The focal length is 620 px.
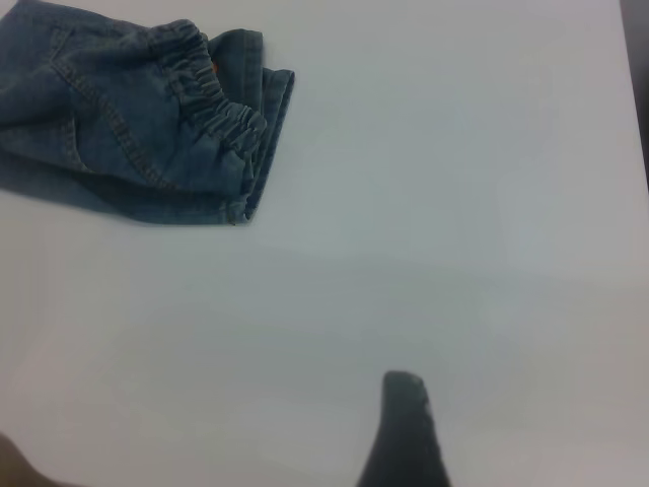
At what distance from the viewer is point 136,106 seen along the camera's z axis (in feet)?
1.576

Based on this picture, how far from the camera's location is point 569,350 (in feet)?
1.455

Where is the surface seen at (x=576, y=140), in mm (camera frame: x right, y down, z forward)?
(231, -97, 557)

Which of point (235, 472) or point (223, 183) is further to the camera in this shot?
point (223, 183)

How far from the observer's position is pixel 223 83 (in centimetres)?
57.0

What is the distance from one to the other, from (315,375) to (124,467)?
5.35 inches

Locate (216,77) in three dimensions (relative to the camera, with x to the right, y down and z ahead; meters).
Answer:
(-0.086, -0.144, 0.521)

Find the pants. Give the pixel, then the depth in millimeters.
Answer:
(132, 122), 477 millimeters

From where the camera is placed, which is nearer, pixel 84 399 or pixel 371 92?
pixel 84 399

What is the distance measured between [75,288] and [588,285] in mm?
387

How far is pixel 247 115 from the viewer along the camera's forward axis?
1.676ft

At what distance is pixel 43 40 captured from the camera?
0.596m

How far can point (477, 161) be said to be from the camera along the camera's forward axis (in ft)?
1.777

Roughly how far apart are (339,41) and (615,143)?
0.279 metres

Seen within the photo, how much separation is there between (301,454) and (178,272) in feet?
0.546

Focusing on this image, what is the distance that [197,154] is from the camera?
49.2cm

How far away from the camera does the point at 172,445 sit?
40.2 centimetres

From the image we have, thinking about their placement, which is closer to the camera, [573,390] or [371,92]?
[573,390]
